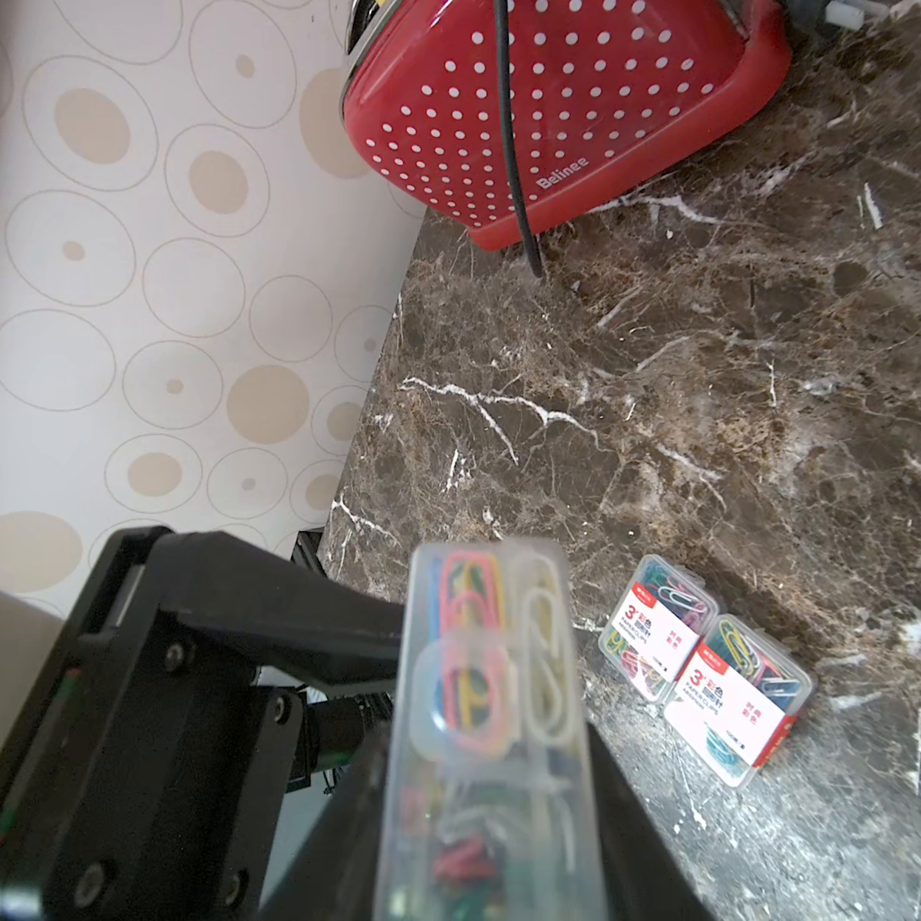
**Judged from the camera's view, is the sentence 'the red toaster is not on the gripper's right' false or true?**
false

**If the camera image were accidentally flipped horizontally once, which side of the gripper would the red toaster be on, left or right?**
left

